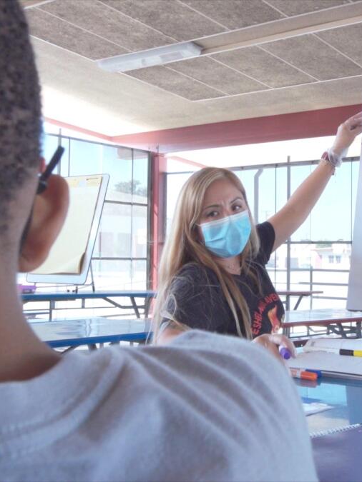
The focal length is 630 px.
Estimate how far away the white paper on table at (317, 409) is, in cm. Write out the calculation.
Opposite edges: (303, 409), (332, 407)
Actual span: about 5.1 cm
Span in pixels = sqrt((332 - 303)^2 + (409 - 407)^2) = 29 px
Distance = focal length * actual span / span in pixels = 630 * 5.1 / 29 = 110.8 cm
